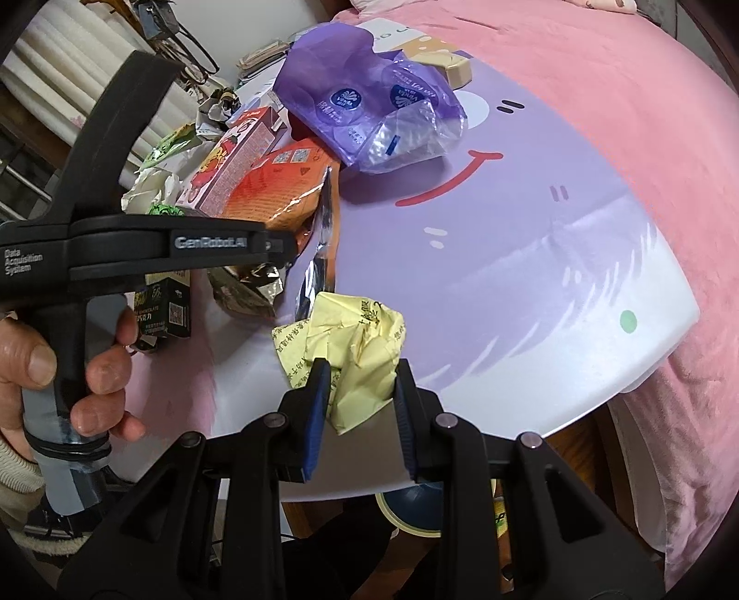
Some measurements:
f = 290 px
- Is distance camera to point (343,108) smaller than 15 in?
= Yep
- Please report the distance between the lens and point (532,105). Use inches. Number only.
= 7.0
- Point (389,365) is how far from the camera in inches? Number only.
= 4.6
- Of point (580,251) and point (526,180), which is a longer way from the camera?
= point (526,180)
- So which is further, point (227,273) or point (601,303)?
= point (227,273)
- How distant is point (580,251) from point (532,105) in inches? Number only.
= 5.9
